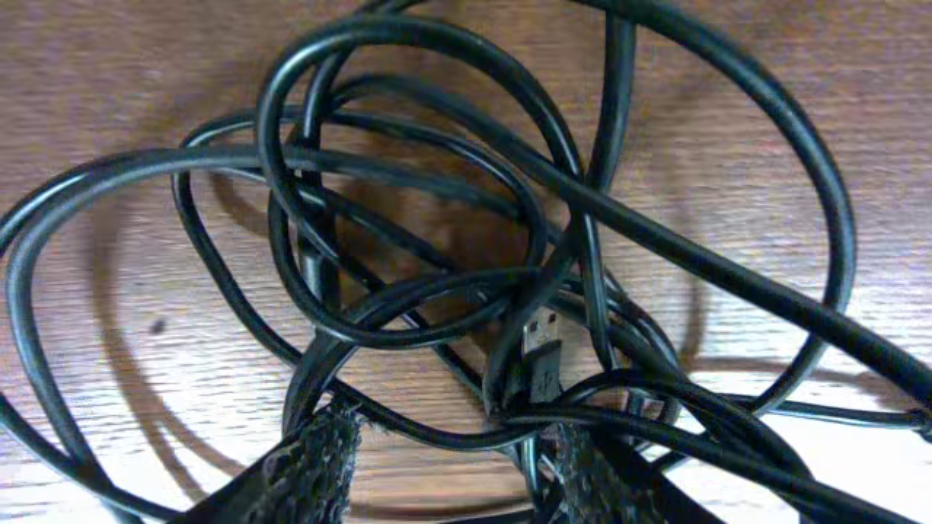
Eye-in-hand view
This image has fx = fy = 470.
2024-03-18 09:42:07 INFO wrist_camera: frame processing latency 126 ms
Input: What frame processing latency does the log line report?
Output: The log line reports a frame processing latency of 126 ms.
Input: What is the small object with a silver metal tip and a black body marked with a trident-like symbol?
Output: A USB plug
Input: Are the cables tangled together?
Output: Yes, the cables are tangled together.
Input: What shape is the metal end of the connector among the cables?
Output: The metal end is rectangular.
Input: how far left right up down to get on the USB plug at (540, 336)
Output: Right: 0.7 inches, then up: 0.4 inches.
